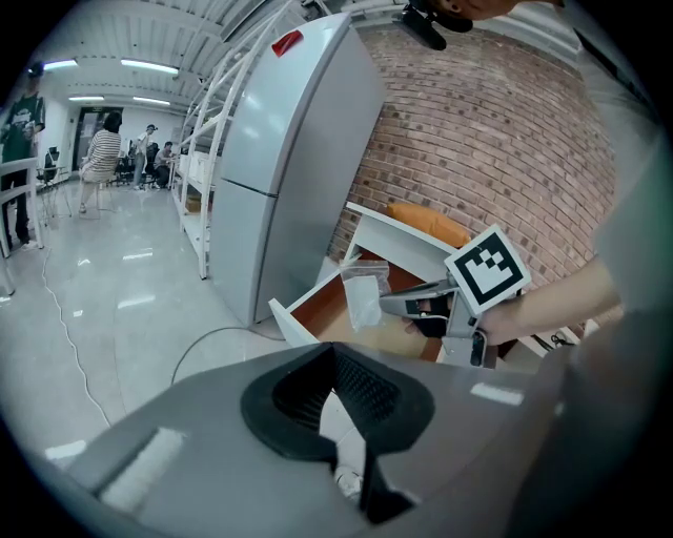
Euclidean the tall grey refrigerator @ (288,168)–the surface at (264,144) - 13 cm.
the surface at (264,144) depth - 44 cm.
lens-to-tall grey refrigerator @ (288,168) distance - 48 cm.
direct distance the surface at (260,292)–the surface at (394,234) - 62 cm.
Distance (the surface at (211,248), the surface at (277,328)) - 61 cm.
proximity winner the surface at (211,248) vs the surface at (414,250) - The surface at (414,250).
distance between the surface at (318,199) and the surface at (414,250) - 53 cm.
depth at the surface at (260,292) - 69 cm.
